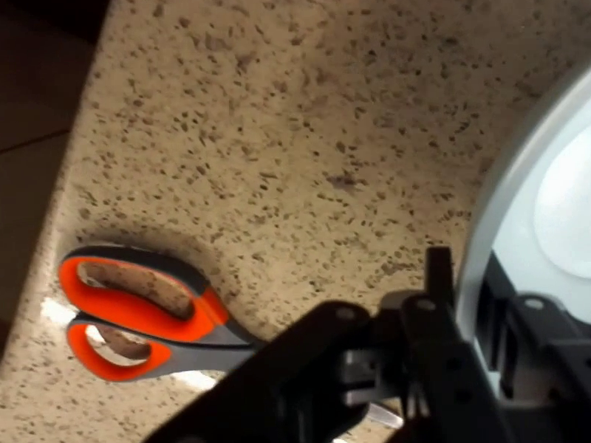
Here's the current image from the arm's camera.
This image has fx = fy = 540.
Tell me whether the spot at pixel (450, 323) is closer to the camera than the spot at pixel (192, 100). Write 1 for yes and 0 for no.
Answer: 1
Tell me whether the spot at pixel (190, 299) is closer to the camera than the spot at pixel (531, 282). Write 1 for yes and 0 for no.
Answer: 0
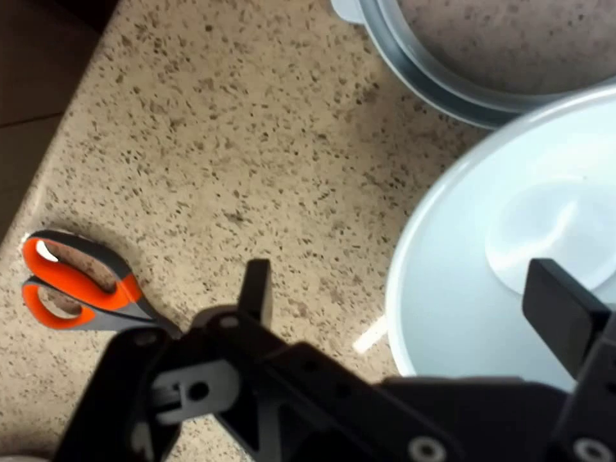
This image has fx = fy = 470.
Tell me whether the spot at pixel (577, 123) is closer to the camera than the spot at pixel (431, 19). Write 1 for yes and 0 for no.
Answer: 1
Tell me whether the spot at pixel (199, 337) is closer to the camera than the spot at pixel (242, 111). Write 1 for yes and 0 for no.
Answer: 1
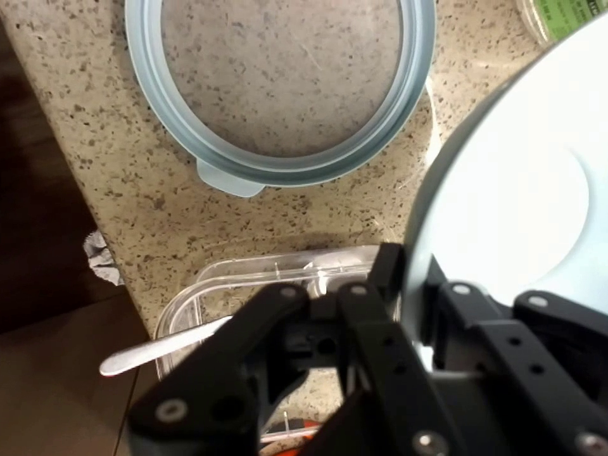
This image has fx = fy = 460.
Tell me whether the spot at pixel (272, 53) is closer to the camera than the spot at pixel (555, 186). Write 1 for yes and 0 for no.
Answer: 0
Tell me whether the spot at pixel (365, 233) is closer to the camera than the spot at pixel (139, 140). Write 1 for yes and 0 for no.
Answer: 0
